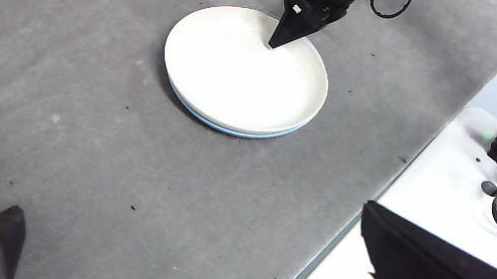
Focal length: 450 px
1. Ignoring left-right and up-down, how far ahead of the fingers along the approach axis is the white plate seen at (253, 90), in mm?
The white plate seen at (253, 90): 419 mm.
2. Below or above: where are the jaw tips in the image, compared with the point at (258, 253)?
The jaw tips appear above the point at (258, 253) in the image.
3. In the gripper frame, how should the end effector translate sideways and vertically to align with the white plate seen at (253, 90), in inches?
Move the gripper 2.7 in right and 4.1 in down.
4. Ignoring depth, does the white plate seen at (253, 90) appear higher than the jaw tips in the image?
Yes.
